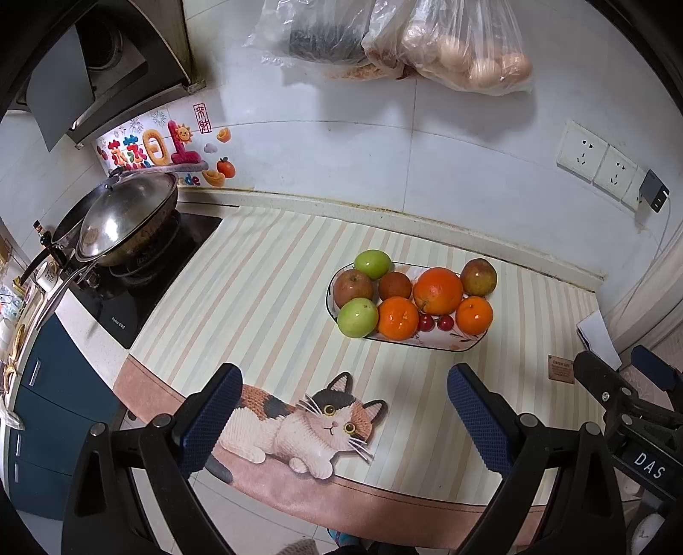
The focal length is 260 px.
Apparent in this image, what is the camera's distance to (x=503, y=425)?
6.6cm

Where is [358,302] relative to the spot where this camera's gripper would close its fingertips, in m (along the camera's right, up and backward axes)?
(0.021, 0.018, -0.225)

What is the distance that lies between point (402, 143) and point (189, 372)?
546 mm

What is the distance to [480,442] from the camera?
0.248ft

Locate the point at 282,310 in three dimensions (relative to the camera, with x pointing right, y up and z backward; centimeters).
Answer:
(-10.6, -3.6, -45.2)

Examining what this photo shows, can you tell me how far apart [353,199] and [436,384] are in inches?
15.86

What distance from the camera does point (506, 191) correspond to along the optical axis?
394 millimetres

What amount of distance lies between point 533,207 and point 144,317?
2.702 ft

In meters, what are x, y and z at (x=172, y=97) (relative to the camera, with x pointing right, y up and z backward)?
(-0.331, 0.373, -0.323)

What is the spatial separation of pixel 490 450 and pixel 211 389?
0.105 meters

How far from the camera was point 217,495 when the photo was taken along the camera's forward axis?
0.787m

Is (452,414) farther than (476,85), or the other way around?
(452,414)

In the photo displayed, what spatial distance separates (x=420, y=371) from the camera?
1.233 ft

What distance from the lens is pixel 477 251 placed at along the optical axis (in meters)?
0.516

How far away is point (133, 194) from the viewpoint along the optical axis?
16.68 inches

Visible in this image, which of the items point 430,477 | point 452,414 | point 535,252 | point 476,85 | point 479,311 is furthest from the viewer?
point 535,252

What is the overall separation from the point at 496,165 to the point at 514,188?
5.9 cm

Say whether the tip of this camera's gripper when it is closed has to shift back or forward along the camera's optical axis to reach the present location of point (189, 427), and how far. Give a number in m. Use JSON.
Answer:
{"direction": "back", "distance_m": 0.065}

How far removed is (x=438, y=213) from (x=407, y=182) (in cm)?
9.2

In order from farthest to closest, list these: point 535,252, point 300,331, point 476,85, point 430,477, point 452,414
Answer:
1. point 535,252
2. point 300,331
3. point 452,414
4. point 430,477
5. point 476,85

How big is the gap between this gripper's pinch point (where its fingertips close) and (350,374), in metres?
0.266

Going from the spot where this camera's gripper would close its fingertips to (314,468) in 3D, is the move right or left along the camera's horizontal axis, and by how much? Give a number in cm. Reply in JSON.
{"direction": "left", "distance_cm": 3.9}

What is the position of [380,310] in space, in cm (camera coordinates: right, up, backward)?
(5.4, -3.0, -37.7)

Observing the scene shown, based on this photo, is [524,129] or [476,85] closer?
[476,85]

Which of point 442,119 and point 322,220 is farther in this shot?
point 322,220

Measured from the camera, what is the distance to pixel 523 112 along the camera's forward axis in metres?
0.266

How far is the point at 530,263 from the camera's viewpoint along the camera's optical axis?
47.8 cm
